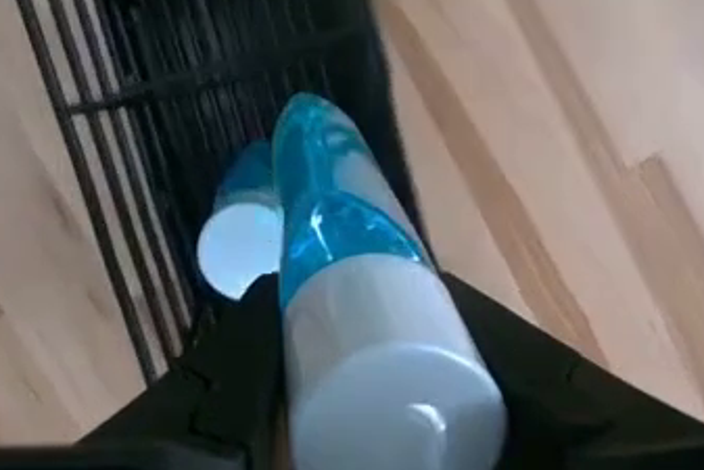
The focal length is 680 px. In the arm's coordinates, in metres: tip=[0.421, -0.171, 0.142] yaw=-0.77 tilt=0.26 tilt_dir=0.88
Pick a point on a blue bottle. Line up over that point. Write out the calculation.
Blue bottle: at (230, 243)
Where the gripper would land: (367, 296)
Error right in the picture ≈ -0.027 m
Error up in the picture ≈ 0.002 m
Picture right, in the arm's axes = (cos(yaw), sin(yaw)) = (cos(-0.77), sin(-0.77)) = (0.718, -0.696)
Picture up, in the arm's axes = (-sin(yaw), cos(yaw)) = (0.696, 0.718)
Move = error right · picture right + error up · picture up = -0.027 · (0.718, -0.696) + 0.002 · (0.696, 0.718) = (-0.018, 0.020) m
Target = tip + move = (0.421, -0.171) + (-0.018, 0.020) = (0.403, -0.151) m
Distance to move = √((-0.018)² + 0.020²) = 0.027 m
Lined up already (within 0.02 m)? 0.027 ≥ 0.02, so no
